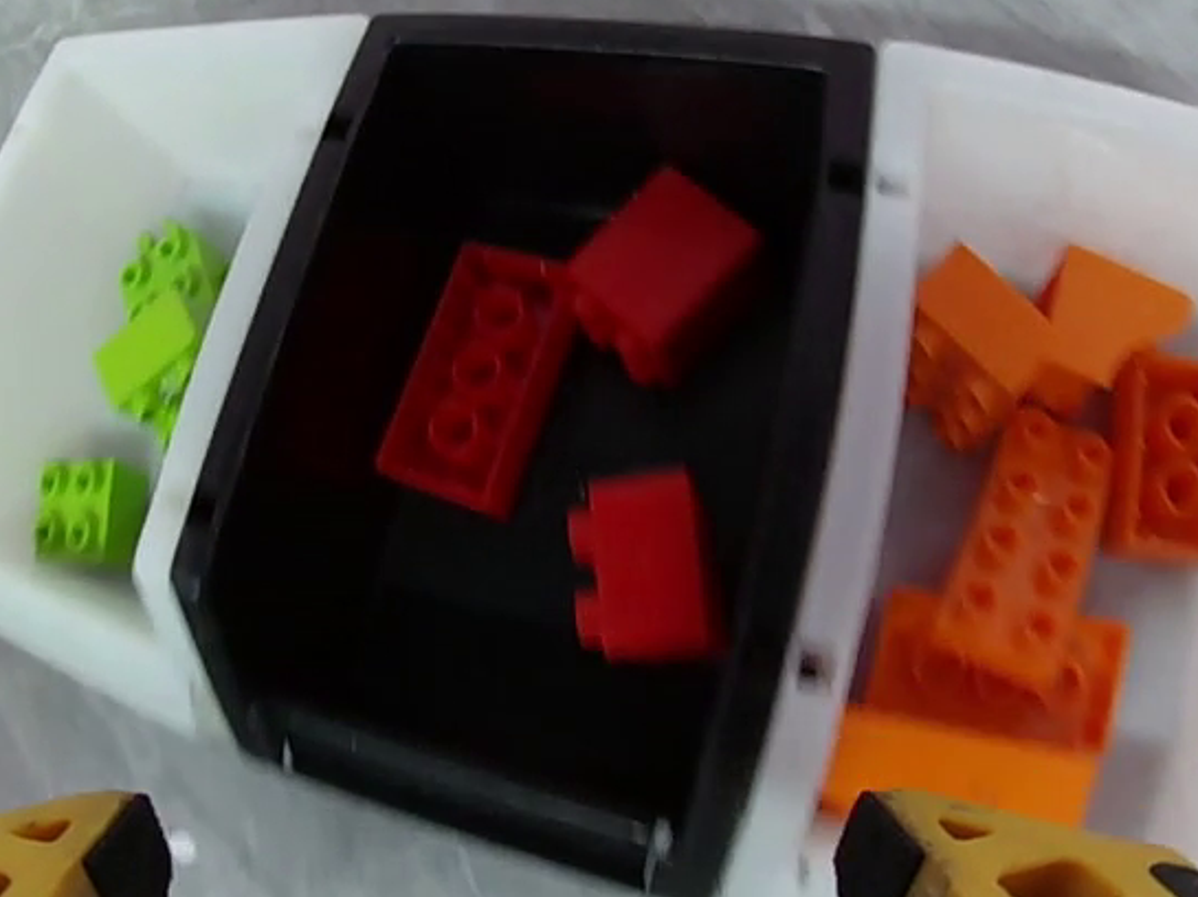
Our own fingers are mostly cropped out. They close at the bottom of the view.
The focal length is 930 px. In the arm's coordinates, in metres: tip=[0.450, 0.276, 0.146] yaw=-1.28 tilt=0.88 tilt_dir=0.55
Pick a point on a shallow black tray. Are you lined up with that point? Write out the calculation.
Shallow black tray: pixel (425, 651)
Going straight down, the gripper lands at: (644, 790)
Error right in the picture ≈ -0.063 m
Error up in the picture ≈ 0.034 m
Picture right, in the arm's axes = (cos(yaw), sin(yaw)) = (cos(-1.28), sin(-1.28)) = (0.287, -0.958)
Picture up, in the arm's axes = (-sin(yaw), cos(yaw)) = (0.958, 0.287)
Move = error right · picture right + error up · picture up = -0.063 · (0.287, -0.958) + 0.034 · (0.958, 0.287) = (0.014, 0.070) m
New position = tip + move = (0.450, 0.276) + (0.014, 0.070) = (0.464, 0.346) m
Length of the move = √(0.014² + 0.070²) = 0.071 m
Lined up (within 0.02 m)? 0.071 ≥ 0.02, so no
